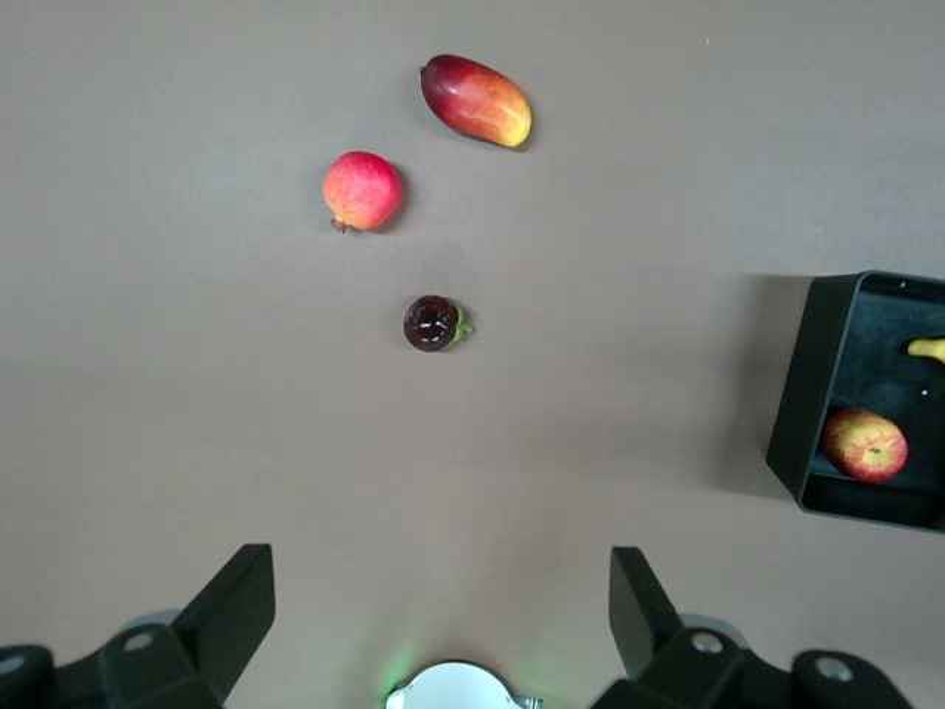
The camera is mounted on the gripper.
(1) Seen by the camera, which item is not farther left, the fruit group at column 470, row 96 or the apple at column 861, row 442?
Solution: the apple
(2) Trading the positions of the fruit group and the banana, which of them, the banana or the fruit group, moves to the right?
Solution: the fruit group
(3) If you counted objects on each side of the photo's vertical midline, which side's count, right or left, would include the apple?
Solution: right
